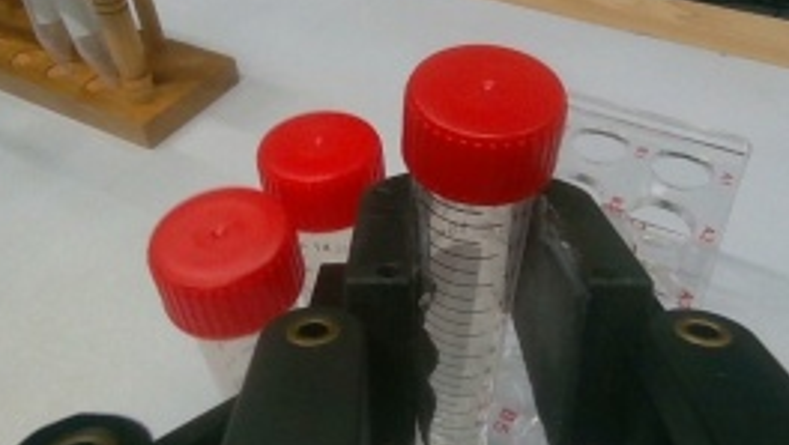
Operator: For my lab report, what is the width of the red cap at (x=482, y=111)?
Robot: About 1.7 centimetres
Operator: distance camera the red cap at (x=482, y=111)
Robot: About 6.8 centimetres
